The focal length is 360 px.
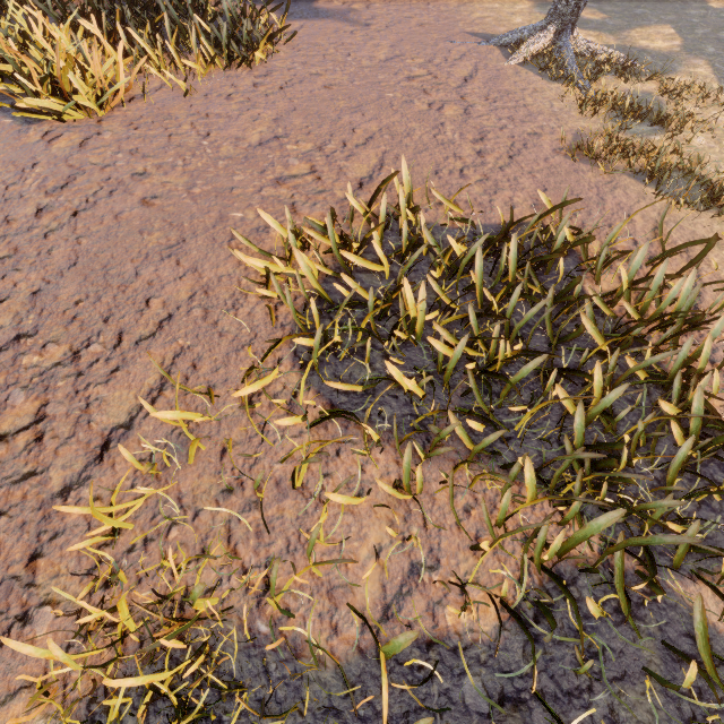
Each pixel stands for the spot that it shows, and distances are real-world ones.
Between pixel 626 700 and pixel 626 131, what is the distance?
357 inches

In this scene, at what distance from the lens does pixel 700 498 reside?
3.37m

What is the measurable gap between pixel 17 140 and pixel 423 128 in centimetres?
713

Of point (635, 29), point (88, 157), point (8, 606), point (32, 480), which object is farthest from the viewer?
point (635, 29)

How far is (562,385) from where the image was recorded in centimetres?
404

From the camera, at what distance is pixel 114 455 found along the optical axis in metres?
3.42

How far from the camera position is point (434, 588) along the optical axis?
9.57 feet

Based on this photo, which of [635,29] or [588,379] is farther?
[635,29]

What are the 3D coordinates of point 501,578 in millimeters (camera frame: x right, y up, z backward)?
(1153, -1787, -2986)

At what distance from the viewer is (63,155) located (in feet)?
19.3

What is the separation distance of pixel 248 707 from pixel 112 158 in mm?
7329

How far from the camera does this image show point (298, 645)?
2672 millimetres

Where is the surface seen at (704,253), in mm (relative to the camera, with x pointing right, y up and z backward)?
(4350, 1373, -4602)

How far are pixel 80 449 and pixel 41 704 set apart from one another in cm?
187

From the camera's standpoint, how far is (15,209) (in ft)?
17.6

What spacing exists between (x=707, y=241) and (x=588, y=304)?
1.99 metres

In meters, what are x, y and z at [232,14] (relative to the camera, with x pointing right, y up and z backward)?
(-3.44, 9.24, -9.62)

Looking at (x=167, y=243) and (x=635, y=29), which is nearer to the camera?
(x=167, y=243)

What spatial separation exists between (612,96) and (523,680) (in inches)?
425

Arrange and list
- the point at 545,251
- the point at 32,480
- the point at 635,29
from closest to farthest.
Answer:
1. the point at 32,480
2. the point at 545,251
3. the point at 635,29

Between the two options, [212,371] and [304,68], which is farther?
[304,68]

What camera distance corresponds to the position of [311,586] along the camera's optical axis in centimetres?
288

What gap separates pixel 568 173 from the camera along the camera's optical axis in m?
6.37
